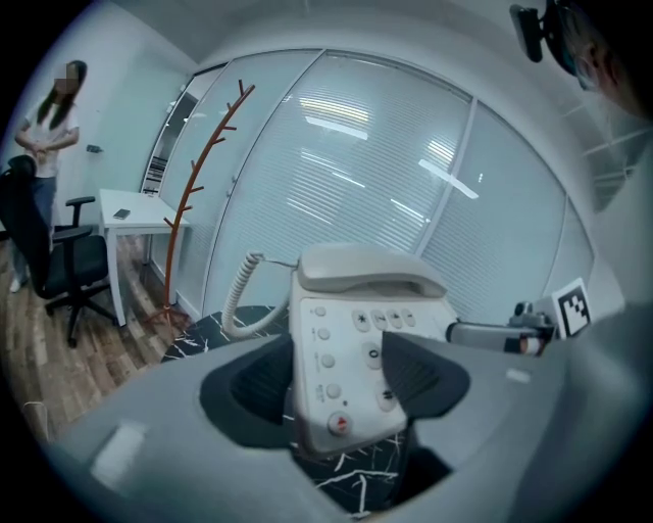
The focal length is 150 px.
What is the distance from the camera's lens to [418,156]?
2.048ft

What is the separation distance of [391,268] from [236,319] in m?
0.62

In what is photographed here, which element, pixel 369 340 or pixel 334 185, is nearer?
pixel 369 340

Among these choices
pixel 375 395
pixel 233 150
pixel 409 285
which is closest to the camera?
pixel 375 395

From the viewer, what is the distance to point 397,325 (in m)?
0.11

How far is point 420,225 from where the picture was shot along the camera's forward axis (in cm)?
67.5

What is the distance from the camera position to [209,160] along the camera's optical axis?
796 millimetres

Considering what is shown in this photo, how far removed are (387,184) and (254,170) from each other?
0.74 metres

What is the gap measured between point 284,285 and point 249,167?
2.390 ft

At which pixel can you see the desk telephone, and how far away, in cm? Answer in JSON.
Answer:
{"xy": [366, 271], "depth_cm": 11.3}

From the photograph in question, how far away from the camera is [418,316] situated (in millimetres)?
121

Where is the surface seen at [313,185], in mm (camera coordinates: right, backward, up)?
(-79, -731, 384)

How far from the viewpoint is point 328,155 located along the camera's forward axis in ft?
2.29

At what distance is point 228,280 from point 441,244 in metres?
1.24

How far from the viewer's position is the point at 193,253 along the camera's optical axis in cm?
90.9

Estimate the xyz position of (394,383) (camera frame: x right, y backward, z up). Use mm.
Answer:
(40, -76, -75)

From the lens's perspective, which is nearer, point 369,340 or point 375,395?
point 375,395

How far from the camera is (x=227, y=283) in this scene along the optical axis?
886 millimetres
